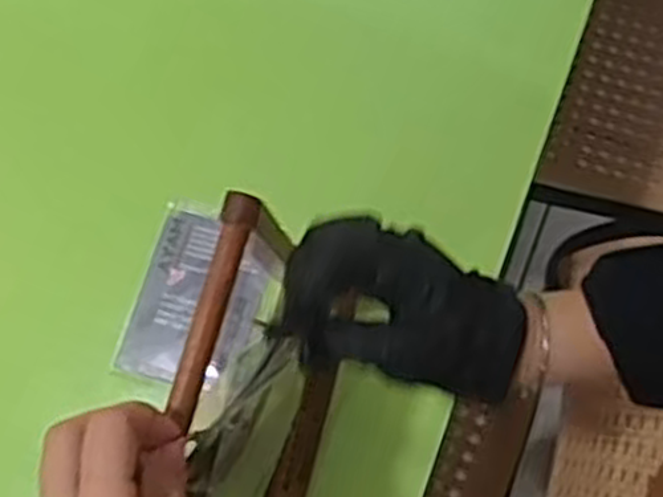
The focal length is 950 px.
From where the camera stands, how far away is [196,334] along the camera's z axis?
0.427 m

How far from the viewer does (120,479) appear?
1.209 ft

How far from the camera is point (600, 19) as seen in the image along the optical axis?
1.022 m

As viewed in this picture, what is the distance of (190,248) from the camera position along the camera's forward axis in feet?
2.169

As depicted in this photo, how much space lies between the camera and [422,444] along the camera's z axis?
0.624 metres

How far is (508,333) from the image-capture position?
44.7cm

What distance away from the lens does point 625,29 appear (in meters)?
1.033
